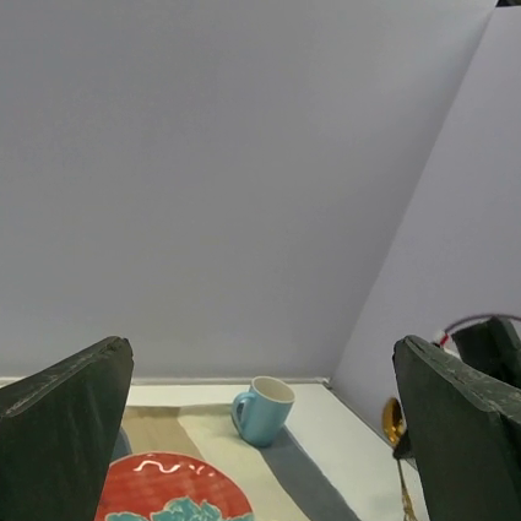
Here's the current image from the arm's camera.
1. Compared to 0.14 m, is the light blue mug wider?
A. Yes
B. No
B
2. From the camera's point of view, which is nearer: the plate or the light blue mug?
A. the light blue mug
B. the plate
B
